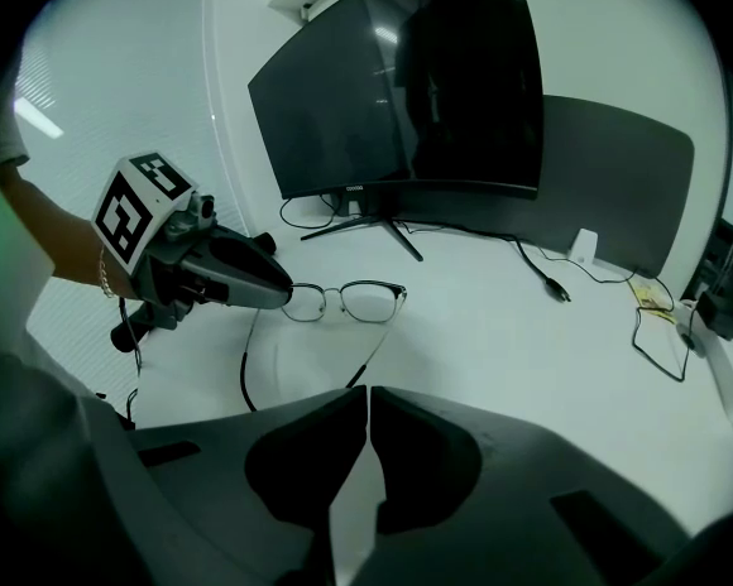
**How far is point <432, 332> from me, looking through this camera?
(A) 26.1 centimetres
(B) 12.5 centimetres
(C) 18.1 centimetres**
C

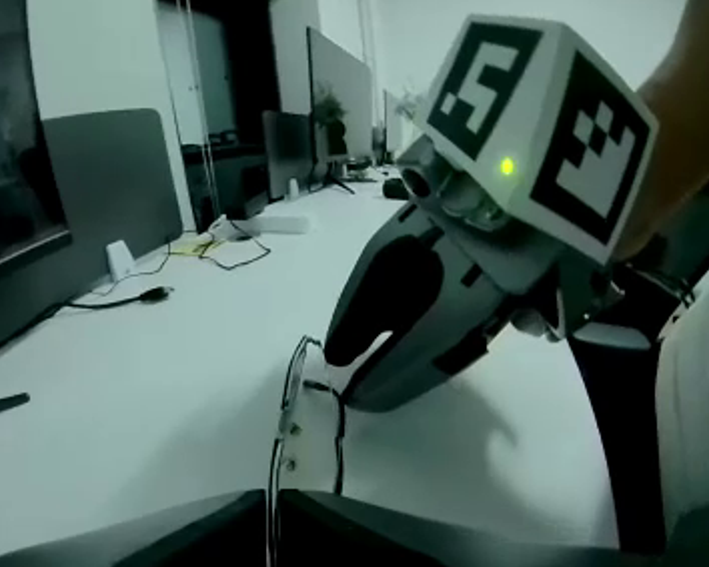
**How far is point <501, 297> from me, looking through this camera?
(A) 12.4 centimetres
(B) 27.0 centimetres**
A

